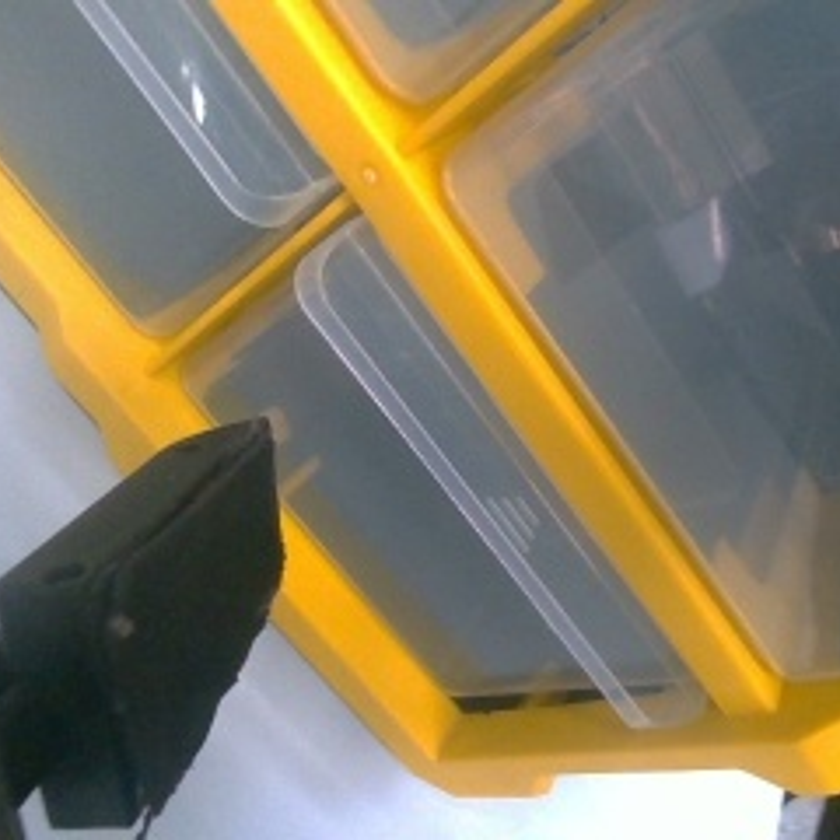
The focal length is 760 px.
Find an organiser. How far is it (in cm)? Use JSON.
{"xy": [512, 561], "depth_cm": 14.2}
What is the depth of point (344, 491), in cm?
17.4
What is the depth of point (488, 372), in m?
0.128
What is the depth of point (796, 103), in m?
0.093
